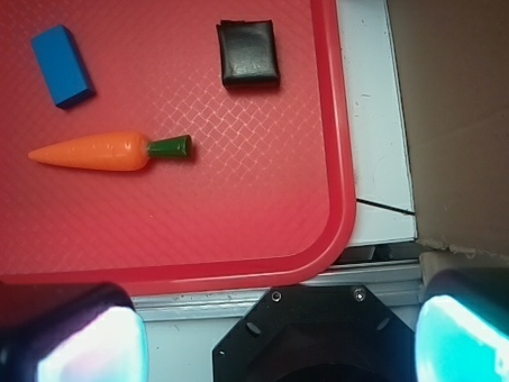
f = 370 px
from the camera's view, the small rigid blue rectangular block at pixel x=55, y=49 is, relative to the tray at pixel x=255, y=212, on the left.
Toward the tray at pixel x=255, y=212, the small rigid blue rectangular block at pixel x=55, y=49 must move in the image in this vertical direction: down.
